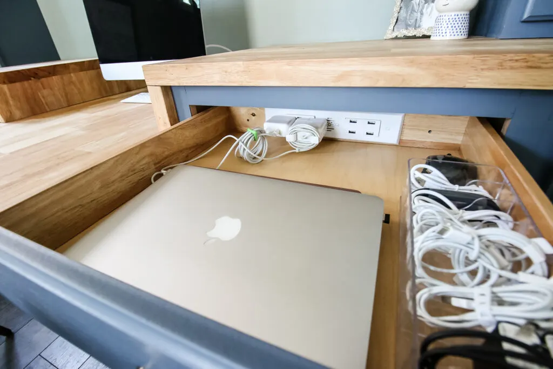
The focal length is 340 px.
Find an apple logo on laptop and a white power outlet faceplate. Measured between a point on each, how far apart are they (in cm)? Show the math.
Apple logo on laptop: pixel (224, 229), depth ≈ 40.3 cm
White power outlet faceplate: pixel (352, 124), depth ≈ 63.6 cm
Offset in the image plane ≈ 26.6 cm
Depth offset = 63.6 − 40.3 = 23.3 cm
Distance = √(offset in the image plane² + depth offset²) = √(26.6² + 23.3²) = 35.4 cm
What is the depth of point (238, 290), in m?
0.338
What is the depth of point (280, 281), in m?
0.343
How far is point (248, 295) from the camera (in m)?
0.334
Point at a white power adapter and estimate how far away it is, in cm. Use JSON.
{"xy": [278, 125], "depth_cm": 63.3}
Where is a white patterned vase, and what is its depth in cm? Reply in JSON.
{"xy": [451, 26], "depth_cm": 60.9}
